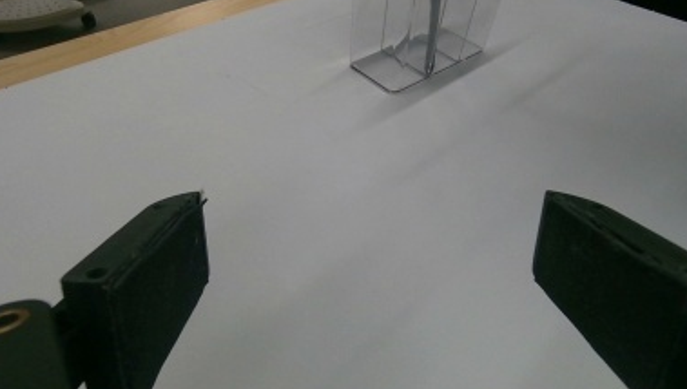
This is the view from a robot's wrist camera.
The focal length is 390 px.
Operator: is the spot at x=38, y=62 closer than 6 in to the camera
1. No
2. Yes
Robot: 1
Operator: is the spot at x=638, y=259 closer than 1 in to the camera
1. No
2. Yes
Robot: 1
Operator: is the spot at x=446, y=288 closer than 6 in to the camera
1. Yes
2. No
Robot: 2
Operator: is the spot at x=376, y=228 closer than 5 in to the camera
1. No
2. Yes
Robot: 1
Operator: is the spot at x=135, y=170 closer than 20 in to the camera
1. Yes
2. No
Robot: 1
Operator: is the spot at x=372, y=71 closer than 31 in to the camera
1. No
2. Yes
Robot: 2
